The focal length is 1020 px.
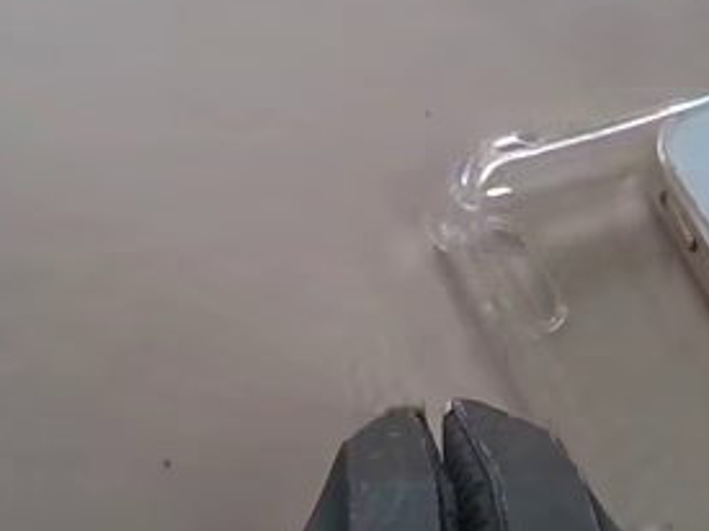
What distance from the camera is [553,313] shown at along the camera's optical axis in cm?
13.1

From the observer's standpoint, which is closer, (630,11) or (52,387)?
(52,387)

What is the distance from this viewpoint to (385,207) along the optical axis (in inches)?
5.25

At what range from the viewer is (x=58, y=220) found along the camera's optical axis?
12.5cm

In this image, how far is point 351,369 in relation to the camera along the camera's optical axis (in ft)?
0.40

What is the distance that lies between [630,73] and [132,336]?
0.08 m

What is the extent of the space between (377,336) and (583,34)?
0.06 meters

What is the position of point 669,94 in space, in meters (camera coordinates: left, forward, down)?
(-0.045, 0.150, -0.024)

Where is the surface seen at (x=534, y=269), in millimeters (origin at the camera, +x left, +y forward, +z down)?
(-23, 133, 1)

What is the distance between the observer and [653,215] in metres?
0.14

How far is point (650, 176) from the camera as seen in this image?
0.14m

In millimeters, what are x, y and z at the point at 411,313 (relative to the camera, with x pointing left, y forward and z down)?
(-7, 126, 6)

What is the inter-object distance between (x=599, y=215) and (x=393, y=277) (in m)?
0.03

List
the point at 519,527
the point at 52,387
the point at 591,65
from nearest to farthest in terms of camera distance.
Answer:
the point at 519,527 → the point at 52,387 → the point at 591,65

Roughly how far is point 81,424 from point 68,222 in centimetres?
2.7

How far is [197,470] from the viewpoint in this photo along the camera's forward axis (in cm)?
11.0

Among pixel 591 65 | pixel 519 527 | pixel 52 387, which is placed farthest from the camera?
pixel 591 65

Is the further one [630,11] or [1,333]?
[630,11]

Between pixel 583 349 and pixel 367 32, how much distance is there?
5.4 cm

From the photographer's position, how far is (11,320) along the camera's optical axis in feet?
0.38

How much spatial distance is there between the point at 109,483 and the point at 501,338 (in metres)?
0.05

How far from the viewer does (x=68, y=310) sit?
118 millimetres
